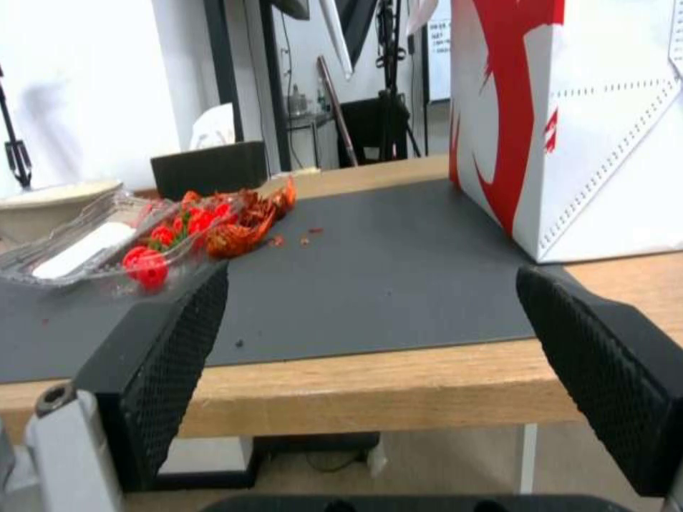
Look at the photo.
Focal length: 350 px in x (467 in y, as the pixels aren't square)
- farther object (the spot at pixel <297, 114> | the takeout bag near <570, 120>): The spot at pixel <297, 114>
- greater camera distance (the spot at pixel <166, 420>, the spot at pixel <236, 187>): The spot at pixel <236, 187>
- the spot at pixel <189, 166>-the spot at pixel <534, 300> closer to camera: The spot at pixel <534, 300>
